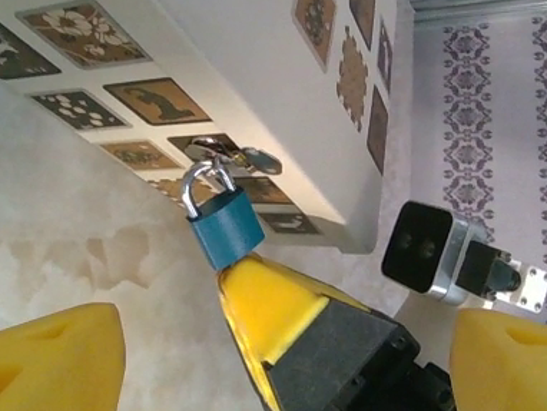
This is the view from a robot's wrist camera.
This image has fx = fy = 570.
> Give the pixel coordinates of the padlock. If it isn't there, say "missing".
(225,222)
